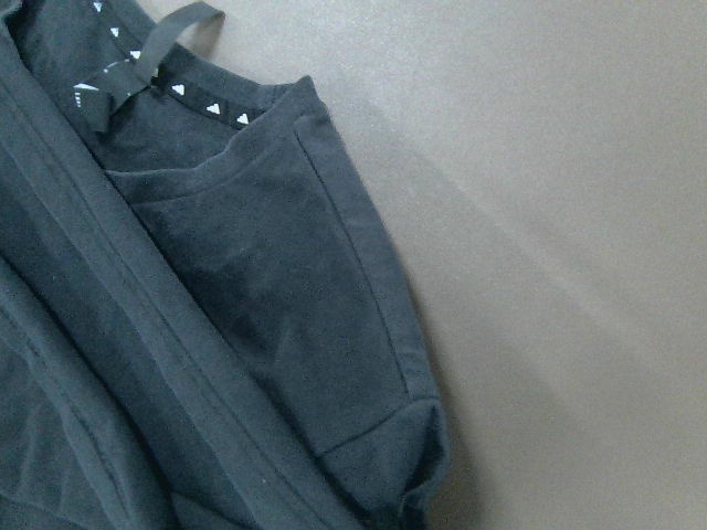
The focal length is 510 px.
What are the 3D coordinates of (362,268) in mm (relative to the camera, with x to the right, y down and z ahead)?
(3, 2, 220)

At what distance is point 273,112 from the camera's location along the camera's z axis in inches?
9.30

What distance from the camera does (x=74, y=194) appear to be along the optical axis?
0.848ft

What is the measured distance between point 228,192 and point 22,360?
134 millimetres

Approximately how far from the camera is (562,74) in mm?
209

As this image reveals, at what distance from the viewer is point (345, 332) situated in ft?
0.717

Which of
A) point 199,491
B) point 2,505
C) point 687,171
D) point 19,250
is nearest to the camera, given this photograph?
point 687,171

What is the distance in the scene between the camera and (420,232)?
0.216m

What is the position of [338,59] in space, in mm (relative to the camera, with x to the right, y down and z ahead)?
(-8, -95, 237)

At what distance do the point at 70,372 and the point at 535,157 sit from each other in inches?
9.18

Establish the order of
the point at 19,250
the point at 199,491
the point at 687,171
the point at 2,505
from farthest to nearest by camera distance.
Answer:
1. the point at 19,250
2. the point at 2,505
3. the point at 199,491
4. the point at 687,171

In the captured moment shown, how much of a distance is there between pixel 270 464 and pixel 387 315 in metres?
0.076

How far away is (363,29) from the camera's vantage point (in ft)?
0.771

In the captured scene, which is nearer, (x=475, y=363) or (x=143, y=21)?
(x=475, y=363)

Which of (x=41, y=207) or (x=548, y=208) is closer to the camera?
(x=548, y=208)

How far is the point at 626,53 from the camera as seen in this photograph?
0.204m

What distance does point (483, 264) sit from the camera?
0.208 meters

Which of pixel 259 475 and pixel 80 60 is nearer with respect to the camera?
pixel 259 475

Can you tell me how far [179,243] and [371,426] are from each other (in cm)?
12.4

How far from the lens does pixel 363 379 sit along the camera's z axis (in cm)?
21.3

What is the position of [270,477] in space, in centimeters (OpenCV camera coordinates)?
(-3.4, 8.6, 20.4)

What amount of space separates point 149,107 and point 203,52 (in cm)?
3.9

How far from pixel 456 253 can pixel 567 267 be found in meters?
0.043
